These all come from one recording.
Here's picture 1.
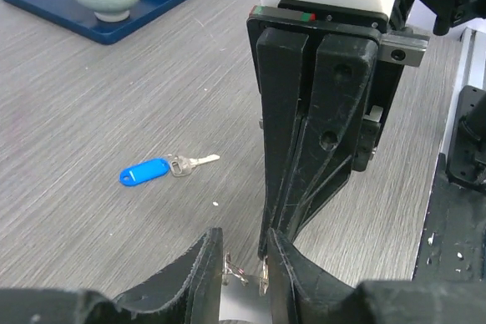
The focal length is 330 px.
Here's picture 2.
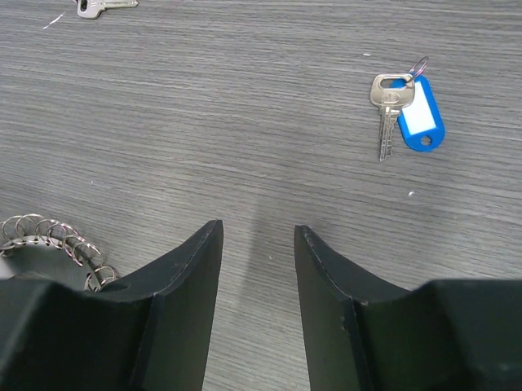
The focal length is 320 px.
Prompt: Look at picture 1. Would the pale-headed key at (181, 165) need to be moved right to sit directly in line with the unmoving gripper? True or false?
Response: true

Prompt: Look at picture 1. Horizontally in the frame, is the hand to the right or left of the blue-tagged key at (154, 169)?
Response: right

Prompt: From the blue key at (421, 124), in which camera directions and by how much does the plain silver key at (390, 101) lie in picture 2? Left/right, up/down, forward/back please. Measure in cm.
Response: left: 1.6 cm, up: 1.5 cm, forward: 0.6 cm

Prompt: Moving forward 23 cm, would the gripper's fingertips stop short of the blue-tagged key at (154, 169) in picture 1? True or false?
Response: false

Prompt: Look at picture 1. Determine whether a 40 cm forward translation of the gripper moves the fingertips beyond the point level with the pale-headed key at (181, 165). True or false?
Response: true

